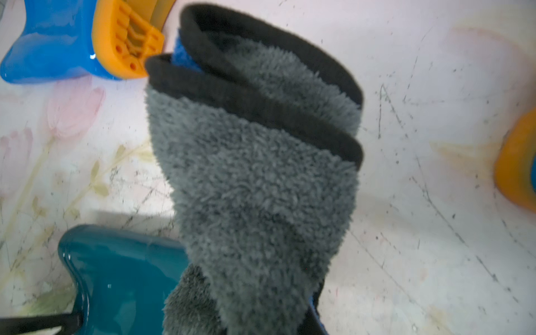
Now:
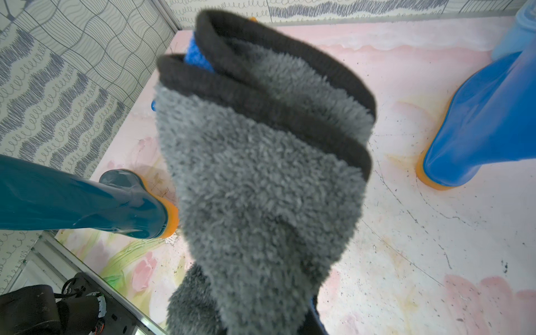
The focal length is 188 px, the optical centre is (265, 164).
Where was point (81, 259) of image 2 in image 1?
out of view
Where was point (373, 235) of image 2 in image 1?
[411, 306]
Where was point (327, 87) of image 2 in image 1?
moved
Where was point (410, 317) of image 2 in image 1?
out of view
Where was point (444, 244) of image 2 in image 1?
out of view
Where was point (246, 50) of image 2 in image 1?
moved
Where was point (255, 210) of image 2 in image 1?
moved
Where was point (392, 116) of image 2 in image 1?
[444, 61]
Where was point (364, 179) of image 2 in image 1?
moved
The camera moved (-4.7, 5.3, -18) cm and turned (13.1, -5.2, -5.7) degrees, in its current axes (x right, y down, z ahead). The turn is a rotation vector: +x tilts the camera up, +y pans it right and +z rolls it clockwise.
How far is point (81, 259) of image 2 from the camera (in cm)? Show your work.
Match in image 1: out of view, so can't triangulate
Estimated depth ≈ 43.9 cm
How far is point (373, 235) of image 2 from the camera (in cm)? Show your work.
Match in image 1: (411, 306)
Lens distortion: small, but non-square pixels can throw off triangulation
Estimated depth ≈ 29.7 cm
